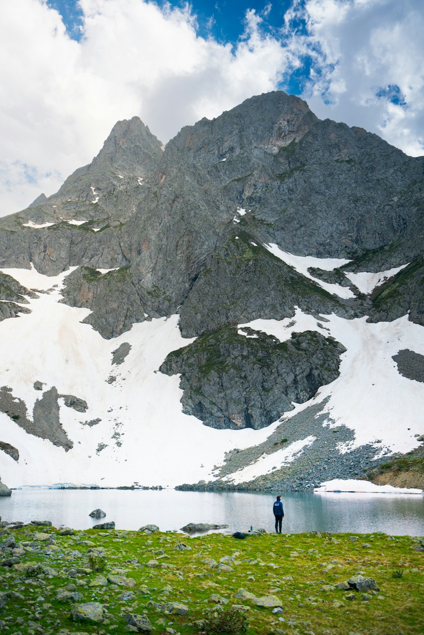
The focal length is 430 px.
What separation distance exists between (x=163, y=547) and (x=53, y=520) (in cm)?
1770

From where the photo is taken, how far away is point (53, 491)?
251ft

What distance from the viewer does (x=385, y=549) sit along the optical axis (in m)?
19.9

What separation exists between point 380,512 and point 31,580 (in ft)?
104

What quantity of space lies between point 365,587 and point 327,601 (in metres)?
1.66

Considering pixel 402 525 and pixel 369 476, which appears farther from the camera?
pixel 369 476

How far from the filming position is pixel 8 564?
1456 centimetres

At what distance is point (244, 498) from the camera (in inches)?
2189

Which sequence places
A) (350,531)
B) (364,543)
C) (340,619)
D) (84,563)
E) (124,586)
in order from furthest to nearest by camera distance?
(350,531) → (364,543) → (84,563) → (124,586) → (340,619)

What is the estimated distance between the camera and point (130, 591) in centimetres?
1266

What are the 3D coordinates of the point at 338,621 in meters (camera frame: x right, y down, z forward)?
(3.18, 7.60, 10.79)

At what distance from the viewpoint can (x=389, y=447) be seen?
71.8 meters

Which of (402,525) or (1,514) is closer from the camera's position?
(402,525)

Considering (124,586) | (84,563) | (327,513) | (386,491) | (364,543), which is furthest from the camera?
(386,491)

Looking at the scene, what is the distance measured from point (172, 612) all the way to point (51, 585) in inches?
155

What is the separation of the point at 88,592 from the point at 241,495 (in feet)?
172

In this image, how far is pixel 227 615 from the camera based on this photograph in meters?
9.93

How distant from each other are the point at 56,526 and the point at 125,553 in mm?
14855

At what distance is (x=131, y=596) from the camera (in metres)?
12.0

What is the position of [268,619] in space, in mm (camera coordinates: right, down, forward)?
(1415, 7555, 10781)

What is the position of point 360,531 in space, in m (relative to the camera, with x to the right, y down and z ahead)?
(9.32, 13.49, 27.12)

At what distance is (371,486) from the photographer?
199 feet

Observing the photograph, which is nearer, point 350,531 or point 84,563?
point 84,563
